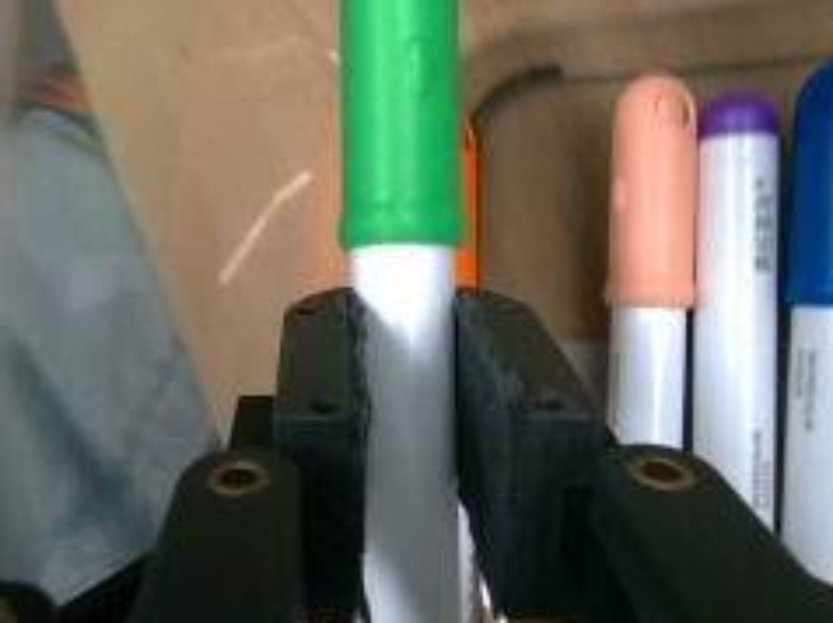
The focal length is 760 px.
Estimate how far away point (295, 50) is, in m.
0.20
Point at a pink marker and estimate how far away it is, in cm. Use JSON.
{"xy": [652, 229], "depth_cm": 14.9}
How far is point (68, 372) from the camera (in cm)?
25.2
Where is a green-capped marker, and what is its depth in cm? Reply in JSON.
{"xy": [397, 5], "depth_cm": 10.1}
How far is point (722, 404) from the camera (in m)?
0.15
